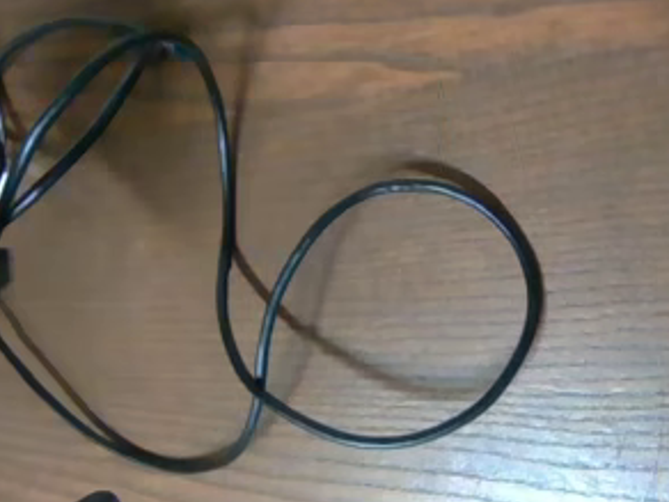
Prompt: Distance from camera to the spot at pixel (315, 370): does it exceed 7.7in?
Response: Yes.

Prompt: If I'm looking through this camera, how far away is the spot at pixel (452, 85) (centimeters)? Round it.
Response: 28cm.

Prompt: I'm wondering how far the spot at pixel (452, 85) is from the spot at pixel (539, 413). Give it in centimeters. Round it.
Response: 13cm.

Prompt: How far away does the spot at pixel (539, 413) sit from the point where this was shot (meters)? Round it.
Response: 0.27m.

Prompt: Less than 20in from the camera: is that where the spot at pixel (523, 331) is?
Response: Yes.

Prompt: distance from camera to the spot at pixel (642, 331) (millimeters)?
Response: 248mm.

